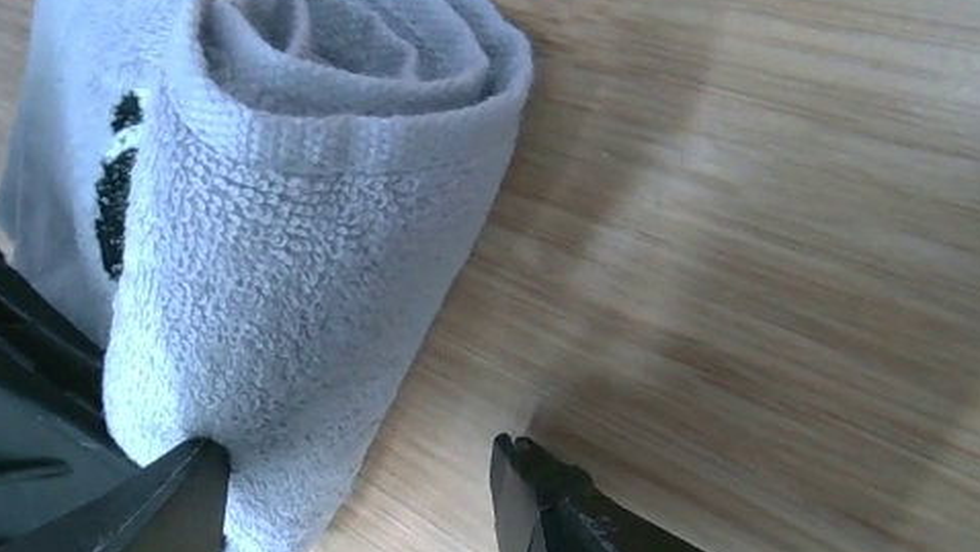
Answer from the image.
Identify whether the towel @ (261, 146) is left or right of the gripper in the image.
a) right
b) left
b
